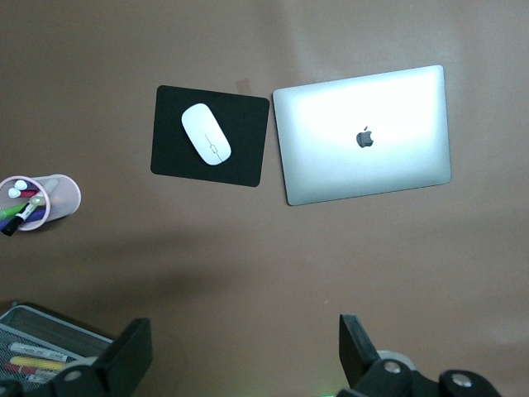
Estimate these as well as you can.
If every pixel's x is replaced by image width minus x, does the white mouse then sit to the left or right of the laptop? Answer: Right
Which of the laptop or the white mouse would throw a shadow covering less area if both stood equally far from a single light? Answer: The white mouse
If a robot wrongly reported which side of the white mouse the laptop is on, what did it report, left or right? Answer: Left
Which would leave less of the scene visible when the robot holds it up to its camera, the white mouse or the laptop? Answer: The laptop
